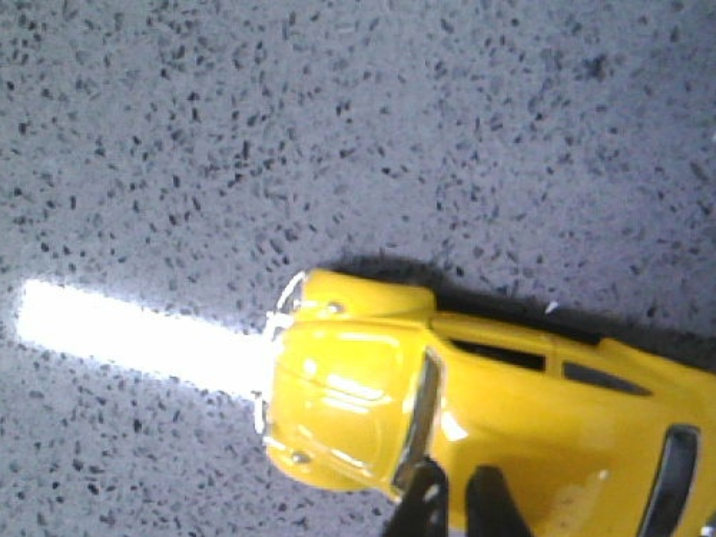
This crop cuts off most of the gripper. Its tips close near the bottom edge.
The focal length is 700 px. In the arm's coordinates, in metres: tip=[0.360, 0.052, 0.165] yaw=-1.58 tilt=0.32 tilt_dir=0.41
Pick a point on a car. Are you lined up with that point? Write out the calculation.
Car: at (627, 450)
Going straight down, the gripper lands at: (483, 438)
Error right in the image ~ 0.031 m
Error up in the image ~ 0.006 m
Image right, in the arm's axes = (cos(yaw), sin(yaw)) = (cos(-1.58), sin(-1.58)) = (-0.009, -1.000)
Image up, in the arm's axes = (-sin(yaw), cos(yaw)) = (1.000, -0.009)
Move = error right * image right + error up * image up = 0.031 * (-0.009, -1.000) + 0.006 * (1.000, -0.009) = (0.006, -0.031) m
New position = tip + move = (0.360, 0.052) + (0.006, -0.031) = (0.366, 0.021) m
Length of the move = sqrt(0.006**2 + (-0.031)**2) = 0.032 m
Lined up (within 0.02 m)? 0.032 >= 0.02, so no
